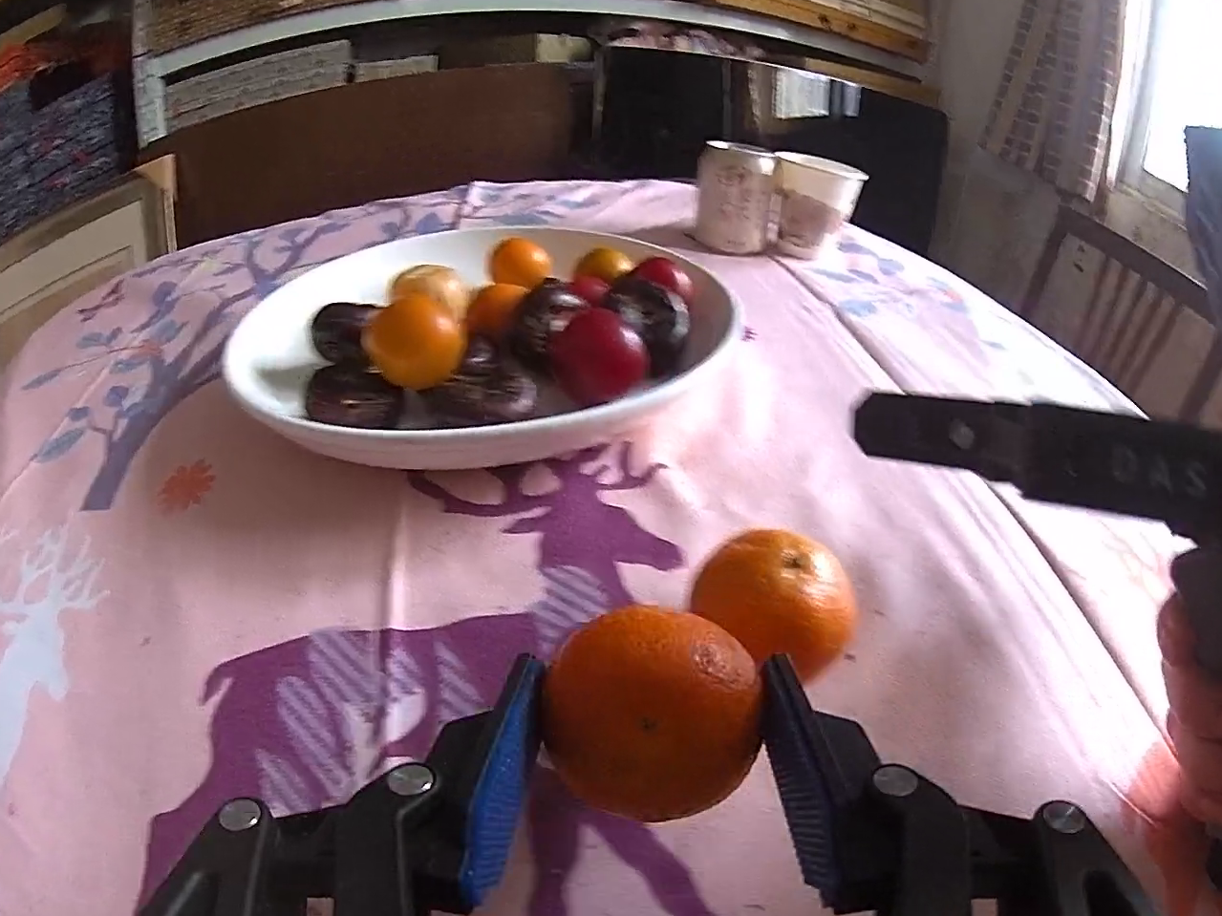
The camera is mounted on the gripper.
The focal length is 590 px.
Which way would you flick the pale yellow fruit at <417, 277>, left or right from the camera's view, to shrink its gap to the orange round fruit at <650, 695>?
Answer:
Right
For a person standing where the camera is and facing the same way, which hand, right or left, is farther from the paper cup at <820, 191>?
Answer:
Left
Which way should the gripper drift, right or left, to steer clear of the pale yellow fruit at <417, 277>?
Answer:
Right
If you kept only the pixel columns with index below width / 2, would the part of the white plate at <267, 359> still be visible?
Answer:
Yes
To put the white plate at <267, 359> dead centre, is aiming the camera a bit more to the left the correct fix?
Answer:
Yes
